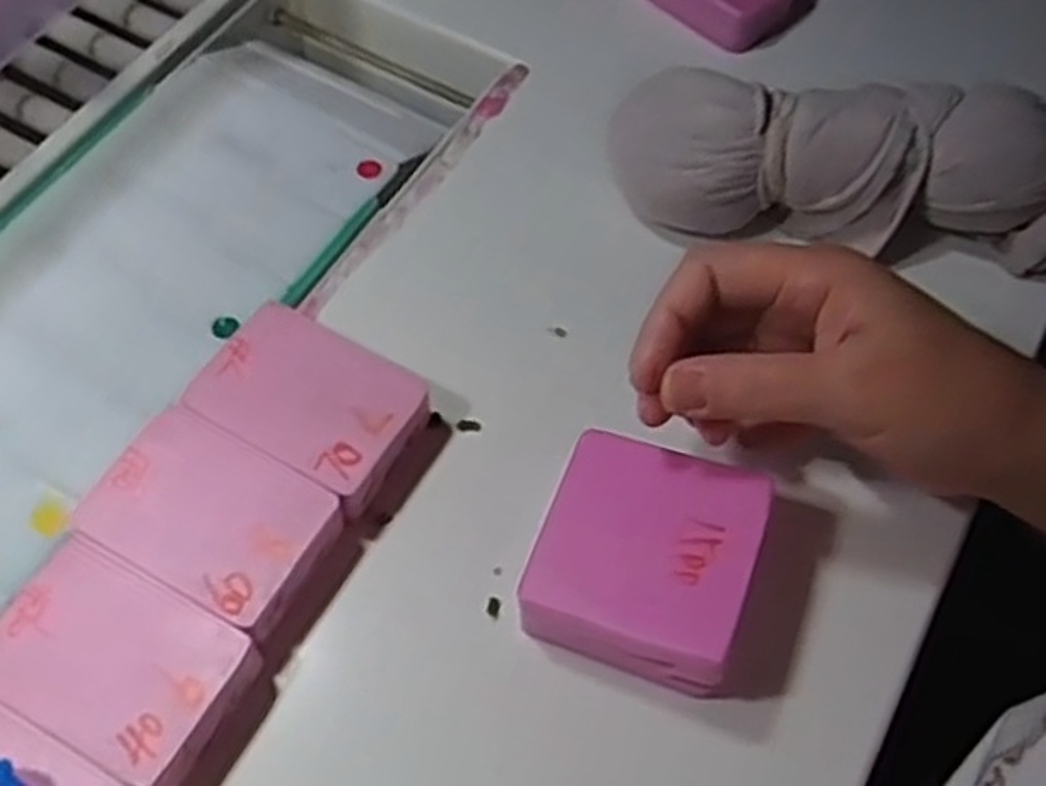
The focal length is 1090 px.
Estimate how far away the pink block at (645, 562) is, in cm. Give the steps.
Endpoints: (670, 450), (609, 665)
Actual size ≈ 7.4 cm
Apparent size = √((670 - 609)² + (665 - 450)²) = 223 px
Distance = focal length × actual size / apparent size = 1090 × 7.4 / 223 = 36.2 cm
